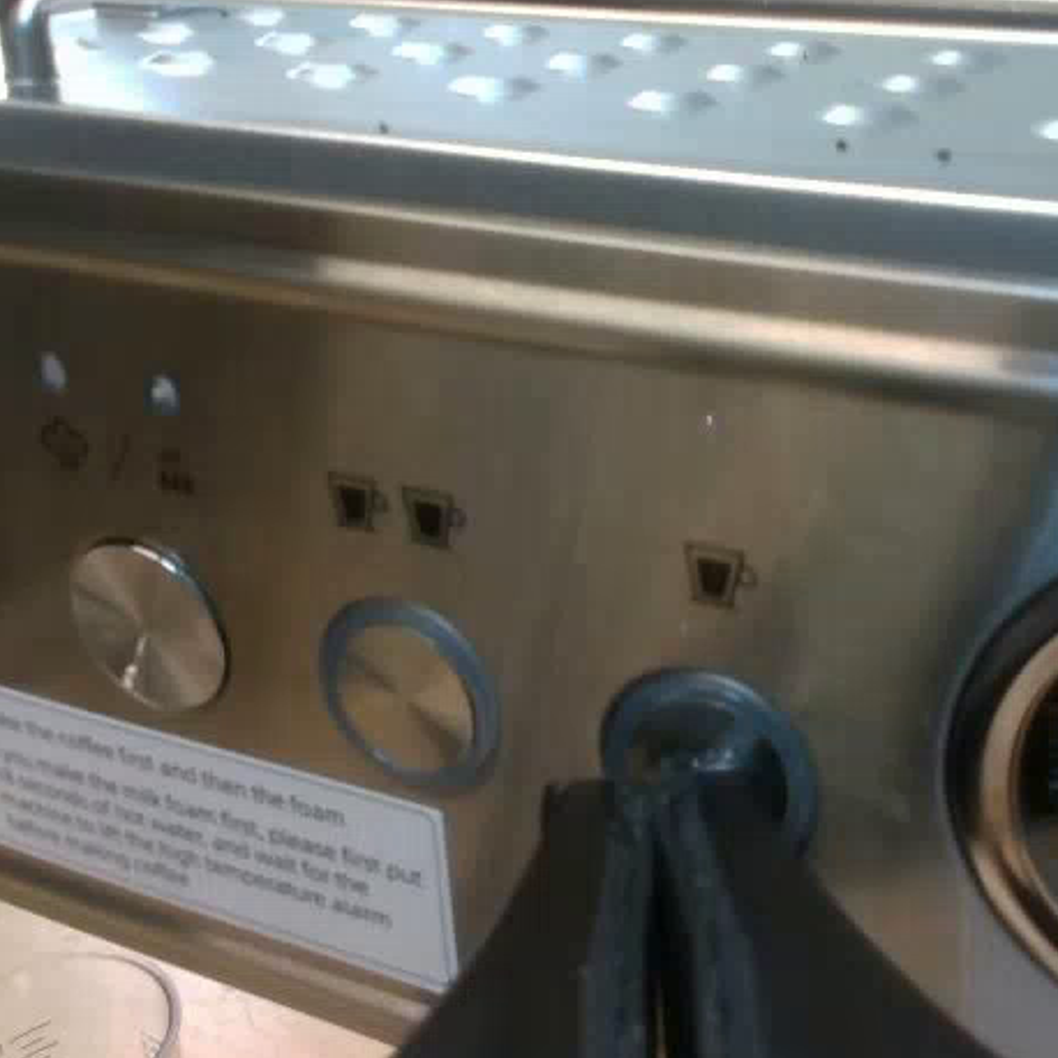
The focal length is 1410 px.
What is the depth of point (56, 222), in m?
0.125
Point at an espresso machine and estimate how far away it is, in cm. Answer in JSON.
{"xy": [620, 527], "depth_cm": 11.7}
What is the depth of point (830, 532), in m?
0.111
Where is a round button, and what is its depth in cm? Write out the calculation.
Location: (144, 617)
Edges: (107, 544), (189, 707)
Span in pixels = sqrt((189 - 107)**2 + (707 - 544)**2) = 182 px
Real span ~ 1.9 cm
Distance = focal length * real span / span in pixels = 1410 * 1.9 / 182 = 14.7 cm
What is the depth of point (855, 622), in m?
0.113
